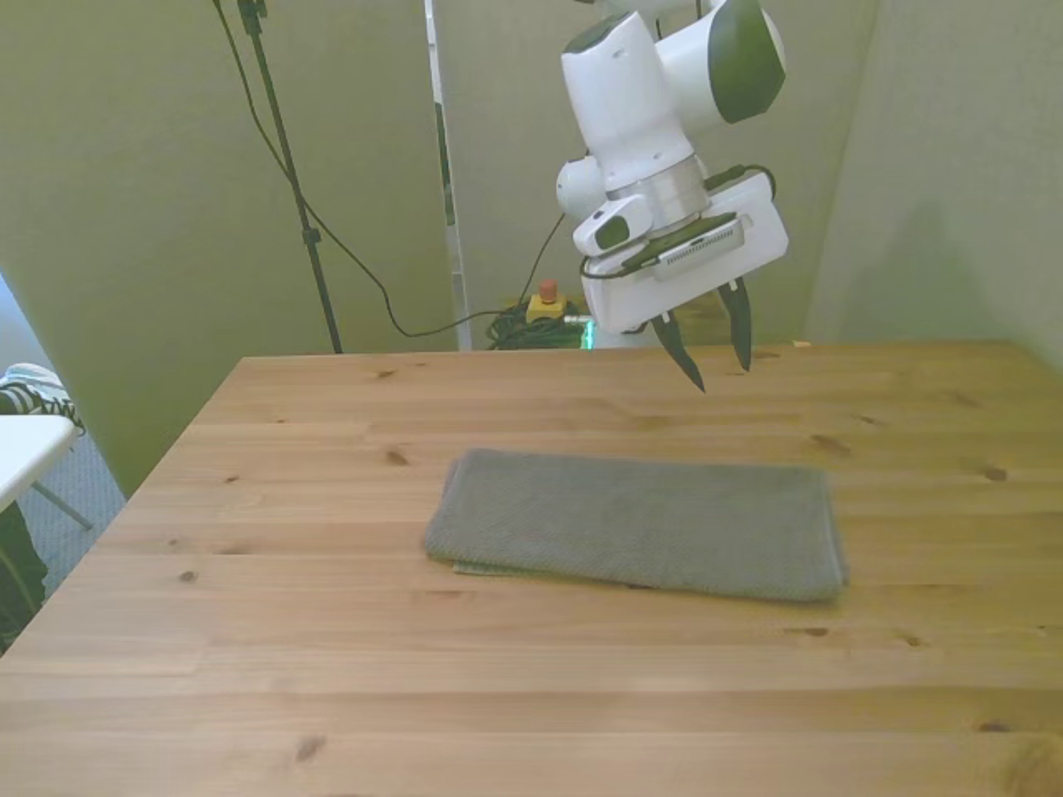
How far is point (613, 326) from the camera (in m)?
0.621
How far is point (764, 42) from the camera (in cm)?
56.0
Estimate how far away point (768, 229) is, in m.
0.613
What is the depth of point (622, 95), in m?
0.538
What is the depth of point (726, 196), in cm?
60.1
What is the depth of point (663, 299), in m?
0.620
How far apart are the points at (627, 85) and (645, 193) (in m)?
0.087
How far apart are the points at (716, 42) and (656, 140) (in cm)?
10.6
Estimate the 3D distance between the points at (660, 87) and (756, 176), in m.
0.132
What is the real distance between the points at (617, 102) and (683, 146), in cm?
7.1
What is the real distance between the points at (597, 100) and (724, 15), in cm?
14.2
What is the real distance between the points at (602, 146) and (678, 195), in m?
0.078
